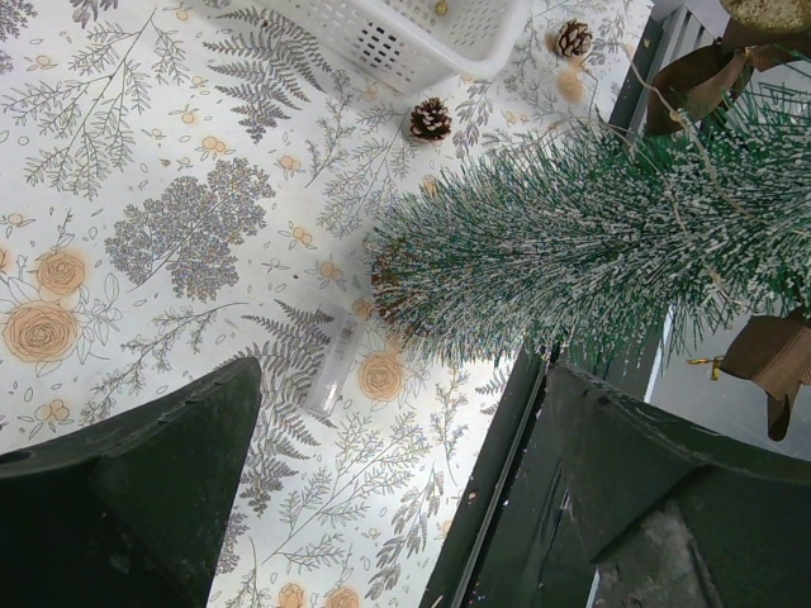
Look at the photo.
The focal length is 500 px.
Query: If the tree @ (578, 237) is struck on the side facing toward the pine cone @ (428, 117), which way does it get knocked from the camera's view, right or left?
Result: right
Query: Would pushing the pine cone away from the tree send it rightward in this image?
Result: no
